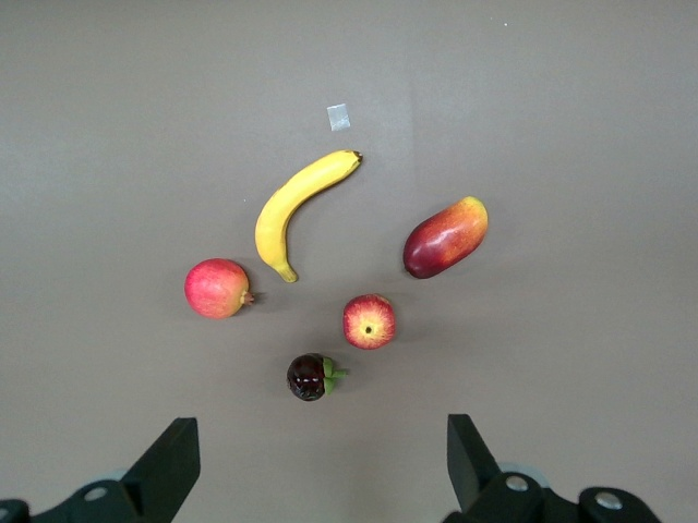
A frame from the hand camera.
Prompt: What direction should the gripper shift laterally to get closer to the apple?
Response: right

Prompt: hey, is the gripper to the right of the banana right now? Reply YES or NO.
Response: YES

Prompt: Should the gripper move down or up in the image to stay away from the banana?
Response: down

